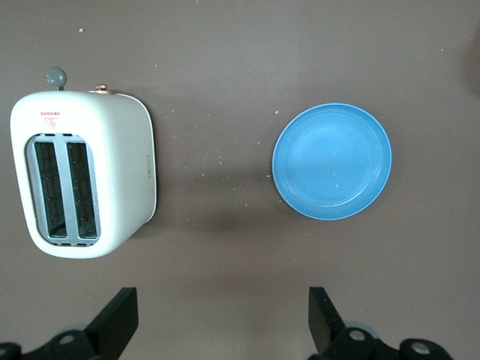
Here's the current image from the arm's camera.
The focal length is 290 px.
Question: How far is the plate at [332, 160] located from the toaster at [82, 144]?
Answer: approximately 39.0 centimetres

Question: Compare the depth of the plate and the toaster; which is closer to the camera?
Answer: the toaster

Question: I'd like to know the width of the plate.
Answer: approximately 19.8 centimetres

